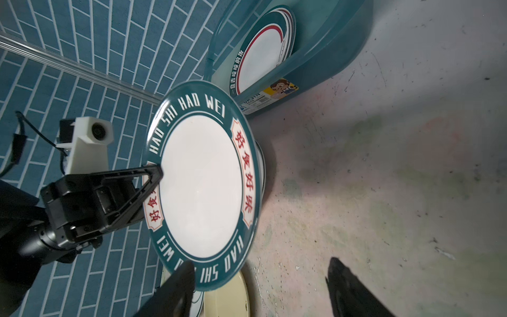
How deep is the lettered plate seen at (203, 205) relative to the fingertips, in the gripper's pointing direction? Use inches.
roughly 3.1 inches

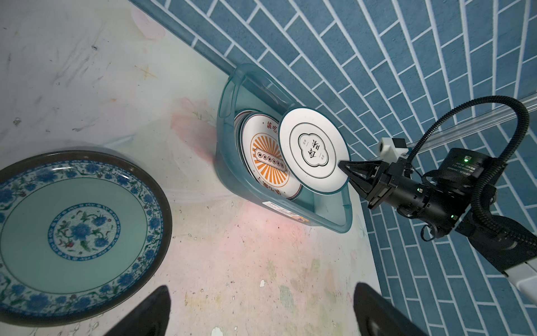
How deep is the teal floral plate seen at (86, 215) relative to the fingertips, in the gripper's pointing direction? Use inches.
roughly 3.9 inches

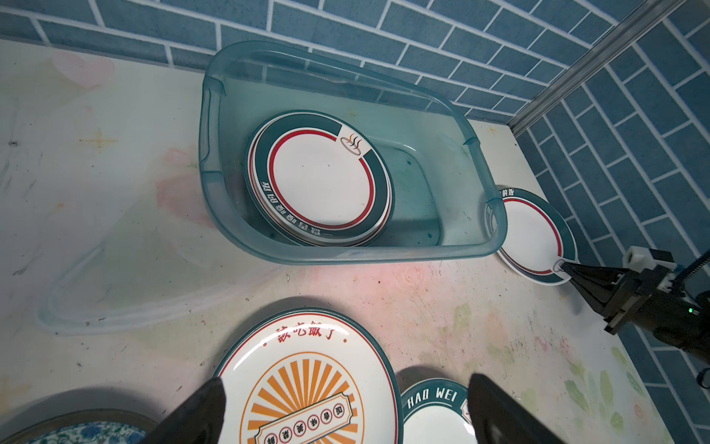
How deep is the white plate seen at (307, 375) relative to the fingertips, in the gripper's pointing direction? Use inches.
roughly 4.1 inches

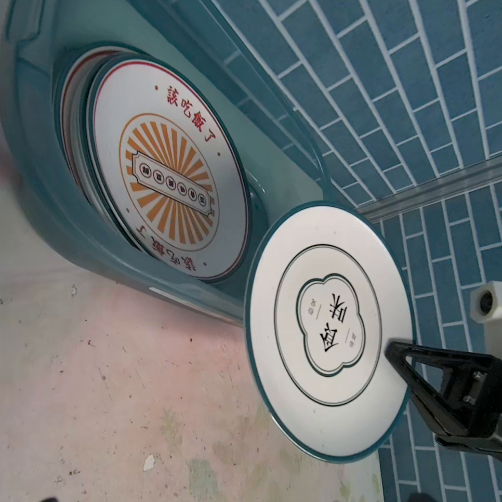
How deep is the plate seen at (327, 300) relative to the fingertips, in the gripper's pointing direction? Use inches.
roughly 7.1 inches

